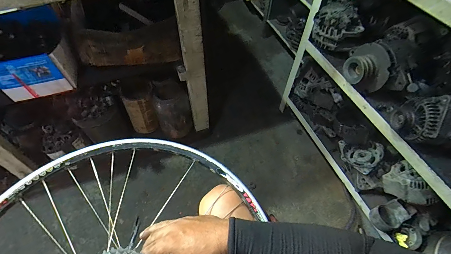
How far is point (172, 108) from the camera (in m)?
0.966
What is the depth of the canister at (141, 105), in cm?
102.7
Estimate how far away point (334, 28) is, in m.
0.781
